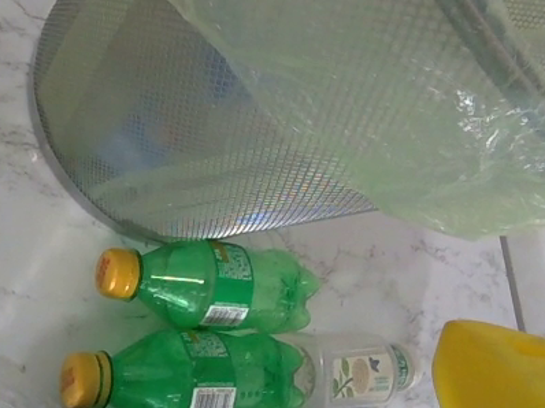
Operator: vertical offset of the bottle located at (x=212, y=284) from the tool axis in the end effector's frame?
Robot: 15.0 centimeters down.
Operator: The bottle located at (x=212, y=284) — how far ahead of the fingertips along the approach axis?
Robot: 19.1 centimeters.
